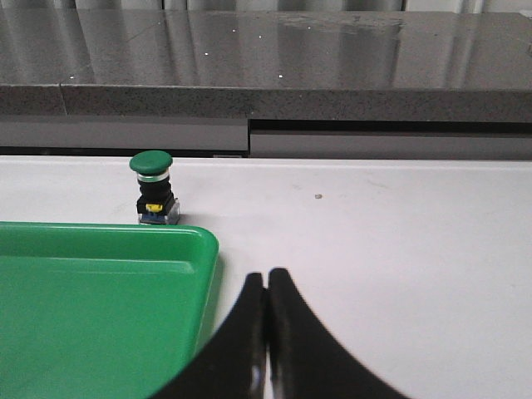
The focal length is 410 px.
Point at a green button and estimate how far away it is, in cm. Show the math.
Position in the image: (148, 162)
Endpoints: (130, 162), (171, 162)
Span in the image = 171 - 130 = 41 px
Actual span ≈ 3.7 cm
Depth = focal length · actual span / span in the image = 410 · 3.7 / 41 = 37.0 cm
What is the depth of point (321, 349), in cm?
7.4
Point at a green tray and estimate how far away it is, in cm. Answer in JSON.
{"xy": [102, 301], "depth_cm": 32.9}
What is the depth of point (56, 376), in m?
0.271
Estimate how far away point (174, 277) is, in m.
0.354
